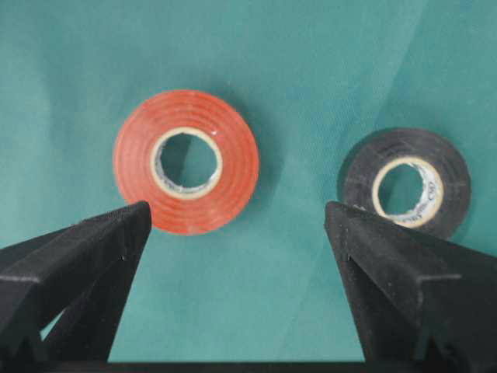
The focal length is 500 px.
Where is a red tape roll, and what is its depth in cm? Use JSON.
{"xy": [197, 210], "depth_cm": 25.5}
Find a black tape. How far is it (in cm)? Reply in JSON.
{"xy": [387, 145], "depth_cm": 25.1}
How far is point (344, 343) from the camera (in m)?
0.29
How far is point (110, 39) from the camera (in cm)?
25.5
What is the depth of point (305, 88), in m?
0.26
